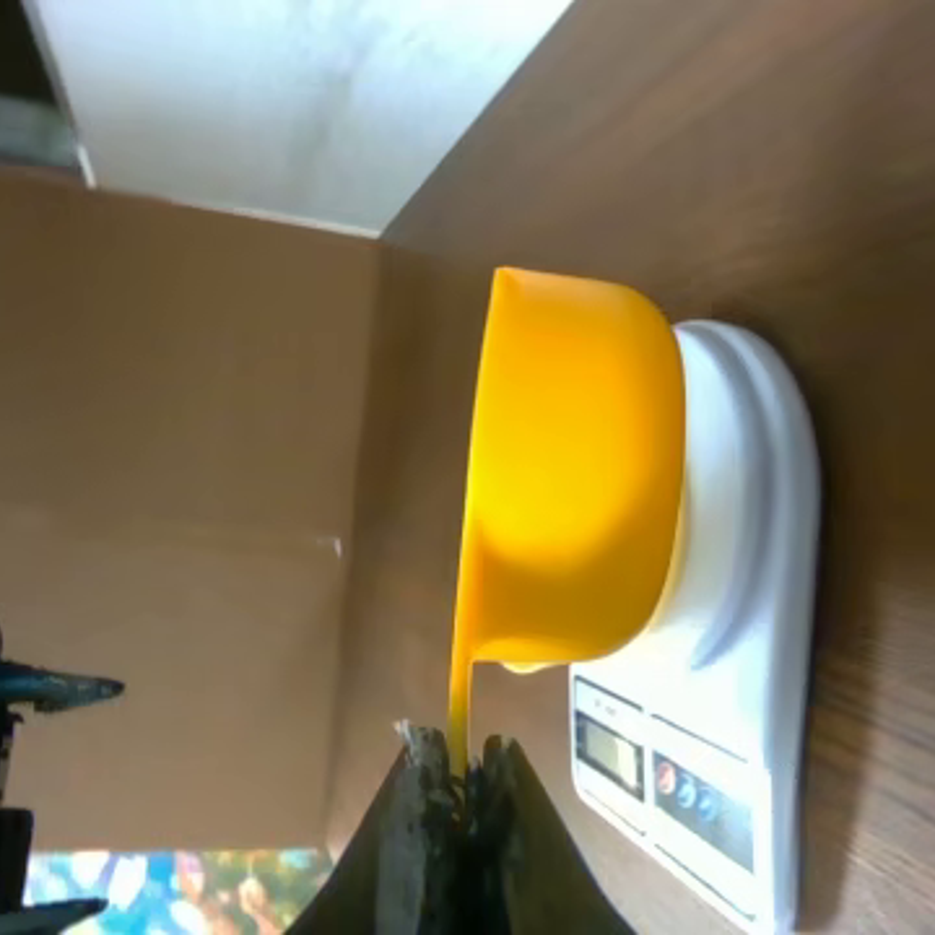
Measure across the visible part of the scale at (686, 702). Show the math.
Real size ≈ 21.8 cm
Edges: (677, 877), (711, 322)
Apparent size = √((711 - 677)² + (877 - 322)²) = 556 px
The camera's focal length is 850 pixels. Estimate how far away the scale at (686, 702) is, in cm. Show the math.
Distance = focal length × real size / apparent size = 850 × 21.8 / 556 = 33.3 cm
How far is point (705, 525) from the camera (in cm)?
29.8
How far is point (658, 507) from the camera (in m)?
0.119
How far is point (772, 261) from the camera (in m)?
0.338
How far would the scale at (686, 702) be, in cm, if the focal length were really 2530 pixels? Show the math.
Distance = focal length × real size / apparent size = 2530 × 21.8 / 556 = 99.2 cm
